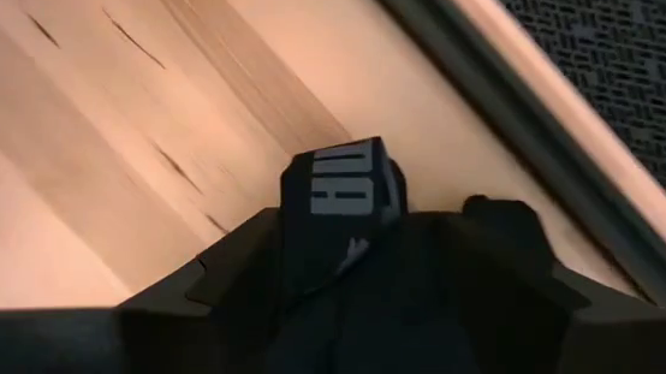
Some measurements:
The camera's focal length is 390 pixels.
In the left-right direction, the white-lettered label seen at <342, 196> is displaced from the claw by 4 millimetres left.
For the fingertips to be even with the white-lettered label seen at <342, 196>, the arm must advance 38 millimetres.
